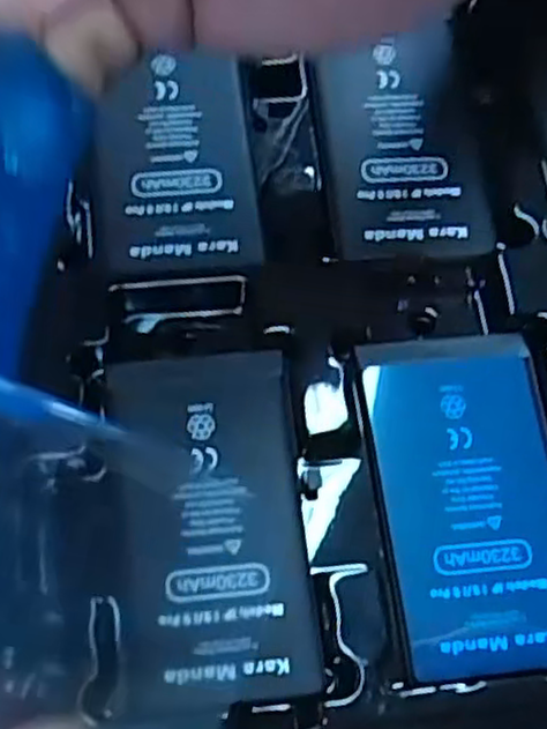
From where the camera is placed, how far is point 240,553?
0.187 meters

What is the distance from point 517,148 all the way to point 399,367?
0.076 meters

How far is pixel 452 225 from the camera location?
233mm

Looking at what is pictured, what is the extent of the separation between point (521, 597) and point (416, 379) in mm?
60

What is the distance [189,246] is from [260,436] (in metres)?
0.055

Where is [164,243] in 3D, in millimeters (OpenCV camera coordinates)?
(-28, -29, 226)

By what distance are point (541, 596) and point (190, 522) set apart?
8.4 centimetres

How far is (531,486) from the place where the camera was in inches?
7.87

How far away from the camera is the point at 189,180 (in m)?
0.235

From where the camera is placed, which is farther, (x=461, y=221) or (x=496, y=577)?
(x=461, y=221)

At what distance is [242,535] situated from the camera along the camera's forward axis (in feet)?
0.621

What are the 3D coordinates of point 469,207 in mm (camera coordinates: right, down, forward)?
(53, -40, 236)

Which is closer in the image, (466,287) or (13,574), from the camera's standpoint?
(13,574)

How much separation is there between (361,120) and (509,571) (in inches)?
5.15

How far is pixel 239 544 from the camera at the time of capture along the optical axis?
188mm

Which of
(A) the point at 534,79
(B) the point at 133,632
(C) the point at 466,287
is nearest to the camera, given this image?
(B) the point at 133,632

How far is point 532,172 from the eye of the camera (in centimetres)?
24.3

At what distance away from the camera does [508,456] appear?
20.3 cm

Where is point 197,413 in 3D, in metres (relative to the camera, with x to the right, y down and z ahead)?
(-0.018, 0.013, 0.203)

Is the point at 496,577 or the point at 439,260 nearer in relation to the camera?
the point at 496,577

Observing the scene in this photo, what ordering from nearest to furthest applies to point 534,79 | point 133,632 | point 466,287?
1. point 133,632
2. point 466,287
3. point 534,79

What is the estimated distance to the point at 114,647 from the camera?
17.2 centimetres

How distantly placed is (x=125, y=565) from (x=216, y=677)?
33 mm
